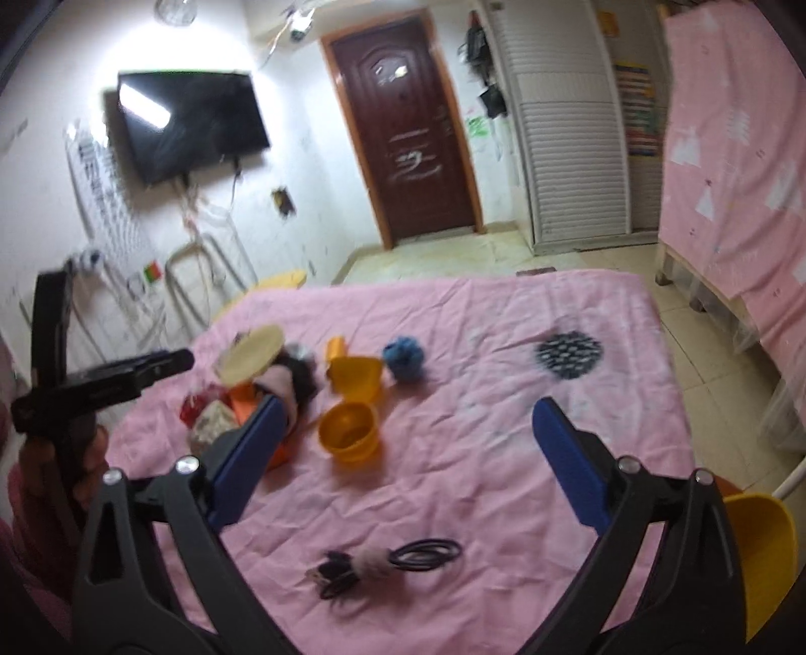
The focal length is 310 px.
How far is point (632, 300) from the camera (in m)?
0.231
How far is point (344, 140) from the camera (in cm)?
223.6
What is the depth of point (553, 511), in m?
0.122
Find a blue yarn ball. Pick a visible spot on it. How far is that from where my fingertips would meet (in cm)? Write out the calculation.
Where the fingertips would meet: pixel (410, 403), depth ~ 12.9 cm
Blue yarn ball: pixel (404, 357), depth ~ 22.5 cm
Forward = object depth - fingertip depth = 22.5 - 12.9 = 9.6 cm
Right of the fingertips ~ -0.4 cm
Down from the fingertips ~ -0.7 cm
Total distance = sqrt(forward**2 + right**2 + down**2) = sqrt(9.6**2 + (-0.4)**2 + (-0.7)**2) = 9.6 cm
